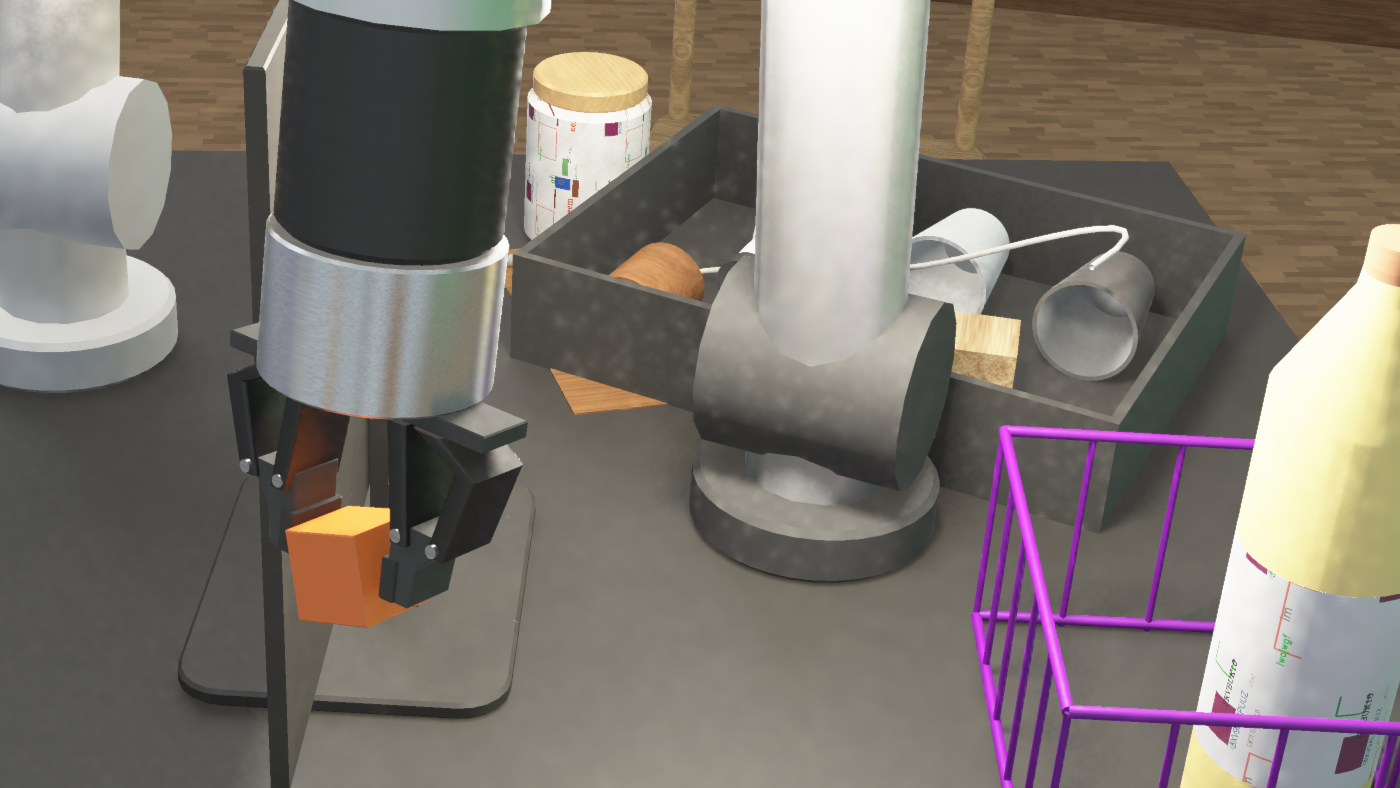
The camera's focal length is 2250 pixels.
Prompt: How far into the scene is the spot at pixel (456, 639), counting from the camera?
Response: around 1.18 m

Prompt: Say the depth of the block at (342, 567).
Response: around 0.73 m

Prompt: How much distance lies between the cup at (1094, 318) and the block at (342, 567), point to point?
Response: around 0.89 m

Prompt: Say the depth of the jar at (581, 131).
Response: around 1.54 m

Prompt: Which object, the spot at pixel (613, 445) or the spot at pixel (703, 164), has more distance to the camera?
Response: the spot at pixel (703, 164)

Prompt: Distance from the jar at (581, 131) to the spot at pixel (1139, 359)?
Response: around 0.41 m

